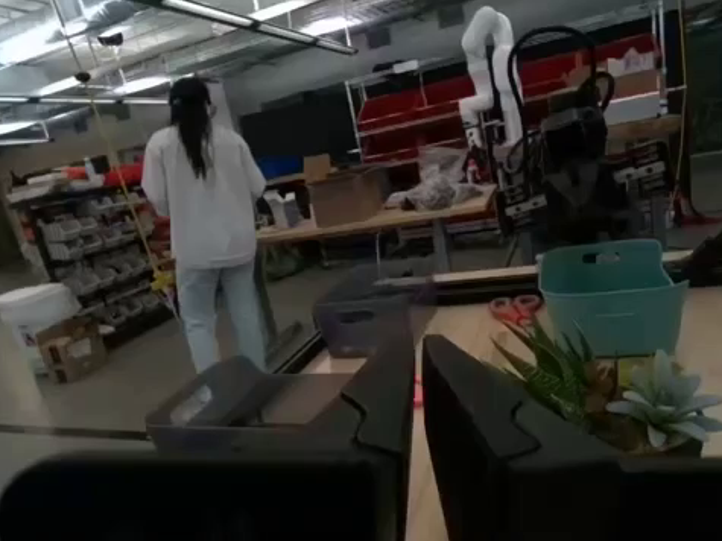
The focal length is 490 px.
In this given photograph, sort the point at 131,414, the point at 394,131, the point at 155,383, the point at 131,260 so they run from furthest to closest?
the point at 394,131, the point at 131,260, the point at 155,383, the point at 131,414

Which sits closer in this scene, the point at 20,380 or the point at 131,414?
the point at 131,414

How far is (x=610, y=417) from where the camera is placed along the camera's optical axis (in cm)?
29.1

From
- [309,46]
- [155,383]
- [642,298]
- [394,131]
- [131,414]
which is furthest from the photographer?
[309,46]

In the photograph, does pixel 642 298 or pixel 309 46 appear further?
pixel 309 46

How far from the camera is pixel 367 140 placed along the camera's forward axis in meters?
4.72

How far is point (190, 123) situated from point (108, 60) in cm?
413.4

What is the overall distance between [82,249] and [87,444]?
1752 mm

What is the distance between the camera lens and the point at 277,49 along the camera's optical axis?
507.9 centimetres

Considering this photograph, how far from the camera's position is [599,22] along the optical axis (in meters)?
4.12

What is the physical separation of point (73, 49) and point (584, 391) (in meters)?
5.94

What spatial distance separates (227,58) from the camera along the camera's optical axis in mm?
5150

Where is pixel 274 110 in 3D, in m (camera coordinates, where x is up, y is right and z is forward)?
(1.617, -0.872, 5.012)

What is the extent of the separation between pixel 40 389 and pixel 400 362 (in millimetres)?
3944

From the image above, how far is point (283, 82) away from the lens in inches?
202.22

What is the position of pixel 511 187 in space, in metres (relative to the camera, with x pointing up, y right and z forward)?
(0.097, 0.177, 0.573)

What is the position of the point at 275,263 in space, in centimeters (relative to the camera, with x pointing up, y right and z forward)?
(6.3, -79.7, 467.0)

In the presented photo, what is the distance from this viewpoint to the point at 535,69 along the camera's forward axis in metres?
3.29

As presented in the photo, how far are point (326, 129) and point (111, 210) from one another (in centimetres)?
209.6

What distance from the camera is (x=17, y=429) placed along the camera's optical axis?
2.77m

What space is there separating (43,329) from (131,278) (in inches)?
29.66

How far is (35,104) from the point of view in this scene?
5.21 meters

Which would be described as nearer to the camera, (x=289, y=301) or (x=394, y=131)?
(x=289, y=301)
